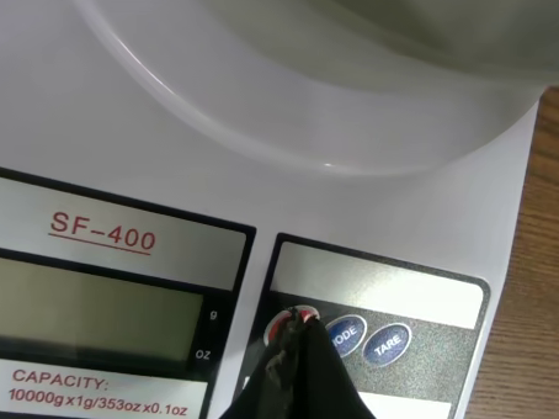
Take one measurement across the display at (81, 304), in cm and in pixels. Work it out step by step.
Actual size ≈ 1.8 cm
Edge pixels: (74, 346), (87, 274)
Size in the image = sqrt((87 - 74)^2 + (346 - 274)^2) = 73 px
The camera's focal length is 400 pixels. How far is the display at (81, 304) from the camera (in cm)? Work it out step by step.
Depth = focal length * actual size / size in the image = 400 * 1.8 / 73 = 9.9 cm
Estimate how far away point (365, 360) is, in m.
0.11
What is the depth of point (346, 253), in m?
0.11
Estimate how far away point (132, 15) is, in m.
0.08
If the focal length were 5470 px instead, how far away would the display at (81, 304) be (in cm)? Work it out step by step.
Depth = focal length * actual size / size in the image = 5470 * 1.8 / 73 = 134.9 cm
